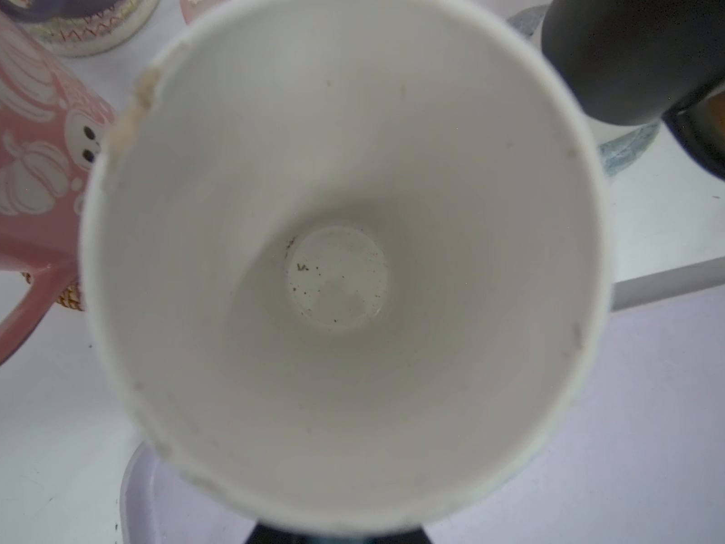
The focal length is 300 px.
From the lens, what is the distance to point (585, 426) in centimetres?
17.3

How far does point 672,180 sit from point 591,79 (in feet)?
0.345

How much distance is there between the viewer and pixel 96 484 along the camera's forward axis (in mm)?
153

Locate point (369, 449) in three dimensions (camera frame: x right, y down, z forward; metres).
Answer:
(0.001, 0.032, 0.060)

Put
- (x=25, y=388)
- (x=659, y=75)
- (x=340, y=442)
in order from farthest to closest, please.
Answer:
1. (x=25, y=388)
2. (x=659, y=75)
3. (x=340, y=442)

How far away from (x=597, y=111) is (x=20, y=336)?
0.247 m

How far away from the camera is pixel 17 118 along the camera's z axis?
0.269 feet

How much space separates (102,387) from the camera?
15.7 centimetres

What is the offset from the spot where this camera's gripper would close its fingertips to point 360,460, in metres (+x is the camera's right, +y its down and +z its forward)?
(0.008, -0.017, -0.038)

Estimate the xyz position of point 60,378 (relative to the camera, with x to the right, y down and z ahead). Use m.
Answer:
(-0.167, 0.055, 0.156)

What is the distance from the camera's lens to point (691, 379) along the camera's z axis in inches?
7.02

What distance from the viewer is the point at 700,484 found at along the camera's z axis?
174mm

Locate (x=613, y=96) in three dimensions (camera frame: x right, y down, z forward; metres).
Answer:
(0.103, -0.068, 0.134)

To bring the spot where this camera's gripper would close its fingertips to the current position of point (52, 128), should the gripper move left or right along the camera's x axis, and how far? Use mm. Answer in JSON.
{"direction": "left", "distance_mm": 96}

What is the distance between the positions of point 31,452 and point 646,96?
0.329 m

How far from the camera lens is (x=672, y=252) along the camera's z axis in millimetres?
187

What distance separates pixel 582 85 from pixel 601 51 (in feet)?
0.052

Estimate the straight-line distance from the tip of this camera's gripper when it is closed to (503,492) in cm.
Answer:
12.3

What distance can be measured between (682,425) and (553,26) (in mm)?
197

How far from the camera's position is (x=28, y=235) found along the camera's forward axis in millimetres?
99

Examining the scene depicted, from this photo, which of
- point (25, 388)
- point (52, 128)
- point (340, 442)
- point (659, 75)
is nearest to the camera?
point (340, 442)

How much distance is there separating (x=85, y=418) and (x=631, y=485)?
29.0cm

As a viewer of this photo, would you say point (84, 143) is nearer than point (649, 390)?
Yes

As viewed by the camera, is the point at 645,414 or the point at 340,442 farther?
the point at 645,414

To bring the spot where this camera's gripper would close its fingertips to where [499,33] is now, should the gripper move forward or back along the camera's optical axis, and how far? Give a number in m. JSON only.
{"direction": "back", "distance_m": 0.045}

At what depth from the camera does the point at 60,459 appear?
0.501 feet

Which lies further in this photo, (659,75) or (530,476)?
(530,476)
